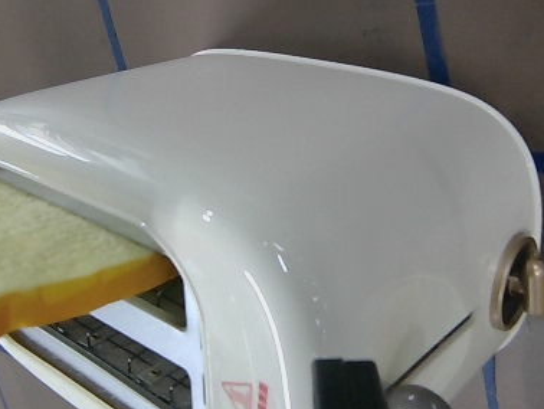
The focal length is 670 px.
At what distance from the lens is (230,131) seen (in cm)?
23.9

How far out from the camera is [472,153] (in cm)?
25.6

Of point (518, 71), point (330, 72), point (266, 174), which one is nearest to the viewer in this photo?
point (266, 174)

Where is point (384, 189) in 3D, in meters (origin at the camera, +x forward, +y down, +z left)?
(0.222, -0.005, -0.038)

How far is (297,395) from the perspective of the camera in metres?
0.190

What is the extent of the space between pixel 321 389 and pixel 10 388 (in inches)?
32.55

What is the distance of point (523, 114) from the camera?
28.7 cm

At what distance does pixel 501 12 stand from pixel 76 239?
194 mm

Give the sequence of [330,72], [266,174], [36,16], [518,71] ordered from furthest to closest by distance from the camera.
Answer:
[36,16] → [330,72] → [518,71] → [266,174]

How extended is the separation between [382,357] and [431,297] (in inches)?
1.20

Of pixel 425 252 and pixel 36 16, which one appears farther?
pixel 36 16

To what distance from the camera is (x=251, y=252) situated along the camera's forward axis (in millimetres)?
190

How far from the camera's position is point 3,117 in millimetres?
272

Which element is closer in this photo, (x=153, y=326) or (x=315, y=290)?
(x=315, y=290)

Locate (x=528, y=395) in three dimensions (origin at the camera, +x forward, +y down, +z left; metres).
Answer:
(0.343, 0.097, -0.131)

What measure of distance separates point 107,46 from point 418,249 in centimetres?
32.9

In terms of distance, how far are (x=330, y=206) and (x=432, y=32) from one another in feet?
0.446

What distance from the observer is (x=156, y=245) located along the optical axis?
22.7 cm

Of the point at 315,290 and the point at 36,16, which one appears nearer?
the point at 315,290

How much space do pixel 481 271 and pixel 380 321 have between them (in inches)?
2.43

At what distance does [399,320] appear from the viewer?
211 millimetres

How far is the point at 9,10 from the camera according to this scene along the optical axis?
0.546 m

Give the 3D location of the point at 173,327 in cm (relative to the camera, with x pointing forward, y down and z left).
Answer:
(23.0, 4.1, 3.3)
